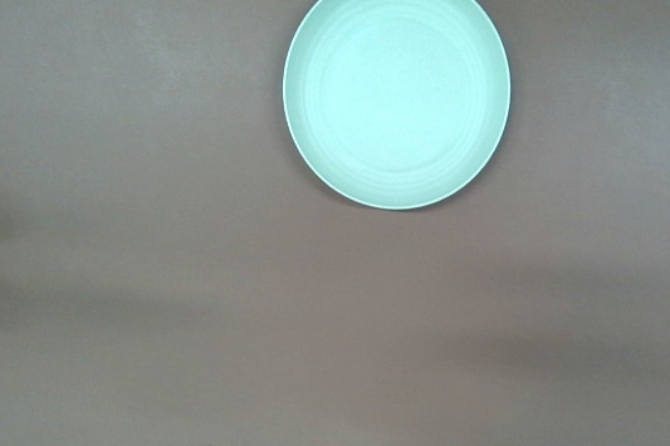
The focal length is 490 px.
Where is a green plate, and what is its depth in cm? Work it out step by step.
Pixel: (396, 72)
Edge pixels: (283, 95), (509, 95)
Apparent size = 509 - 283 = 226 px
Real size ≈ 22.7 cm
Distance = focal length · real size / apparent size = 490 · 22.7 / 226 = 49.2 cm
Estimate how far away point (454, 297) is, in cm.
56.4
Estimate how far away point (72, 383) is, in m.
0.593
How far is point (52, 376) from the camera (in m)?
0.590
